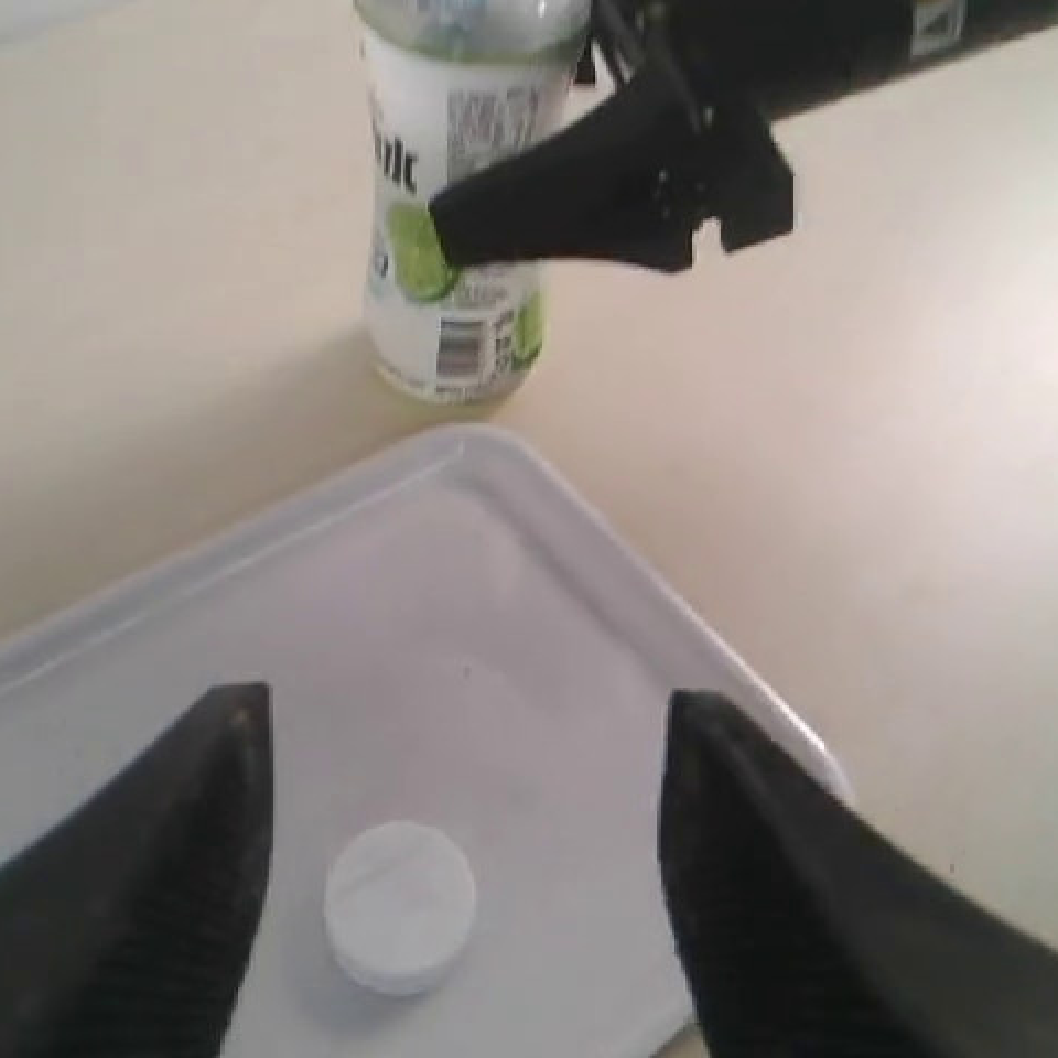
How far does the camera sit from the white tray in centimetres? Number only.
33.7

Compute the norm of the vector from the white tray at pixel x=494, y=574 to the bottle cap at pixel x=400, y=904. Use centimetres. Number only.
10.5

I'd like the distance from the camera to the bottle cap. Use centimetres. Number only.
26.8

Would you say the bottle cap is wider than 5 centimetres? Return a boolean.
false

